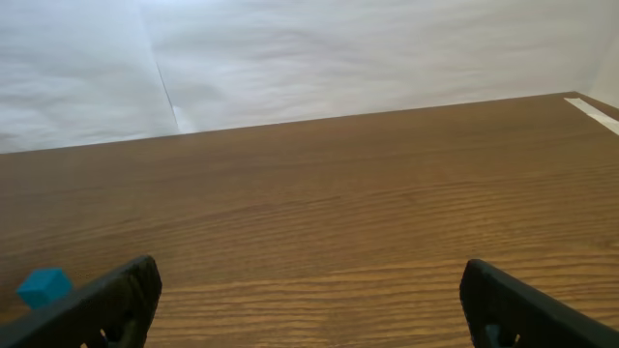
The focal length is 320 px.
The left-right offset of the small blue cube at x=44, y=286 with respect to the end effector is 25.4 centimeters to the left.
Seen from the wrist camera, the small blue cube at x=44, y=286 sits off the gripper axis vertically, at 15.9 centimeters down.
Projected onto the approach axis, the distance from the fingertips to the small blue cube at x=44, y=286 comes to 13.6 centimeters.
